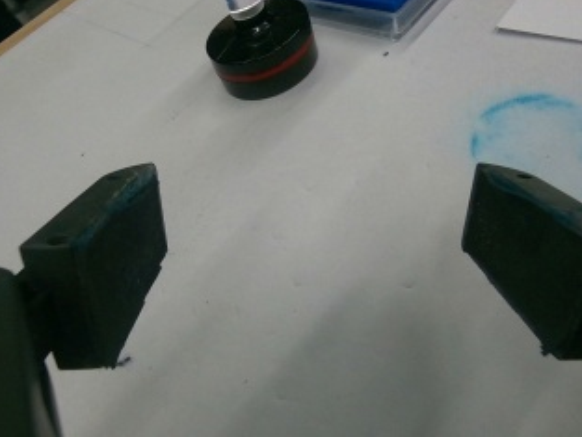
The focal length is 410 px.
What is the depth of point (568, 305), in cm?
7.3
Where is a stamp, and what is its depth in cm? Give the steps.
Location: (261, 54)
Endpoints: (207, 45), (315, 45)
Apparent size = 315 - 207 = 108 px
Physical size: about 5.2 cm
Distance = focal length * physical size / apparent size = 410 * 5.2 / 108 = 19.7 cm
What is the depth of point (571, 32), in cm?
16.2
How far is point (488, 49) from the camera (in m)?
0.17
